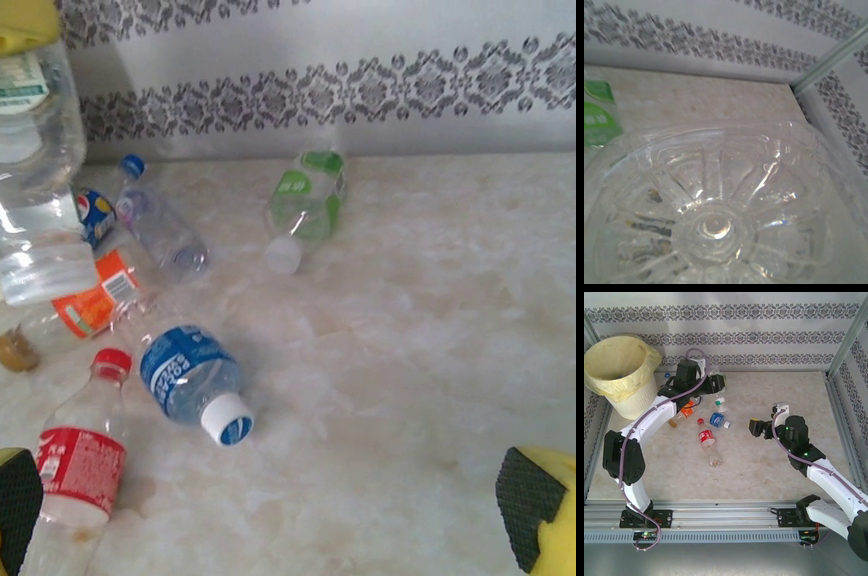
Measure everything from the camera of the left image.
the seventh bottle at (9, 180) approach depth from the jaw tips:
127 mm
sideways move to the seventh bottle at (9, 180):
left: 107 mm
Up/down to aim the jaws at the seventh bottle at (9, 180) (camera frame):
up
